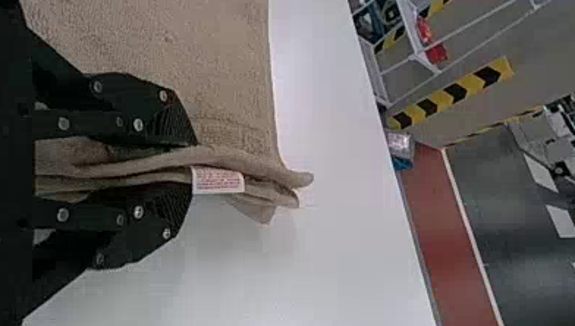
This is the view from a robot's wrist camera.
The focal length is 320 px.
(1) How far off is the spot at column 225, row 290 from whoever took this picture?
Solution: About 19.4 centimeters.
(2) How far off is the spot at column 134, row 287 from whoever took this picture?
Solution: About 16.5 centimeters.
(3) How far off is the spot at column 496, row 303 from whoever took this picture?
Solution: About 250.2 centimeters.
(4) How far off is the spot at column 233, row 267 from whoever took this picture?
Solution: About 20.3 centimeters.
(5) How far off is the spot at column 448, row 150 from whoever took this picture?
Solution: About 306.0 centimeters.
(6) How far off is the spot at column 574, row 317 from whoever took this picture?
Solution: About 370.8 centimeters.
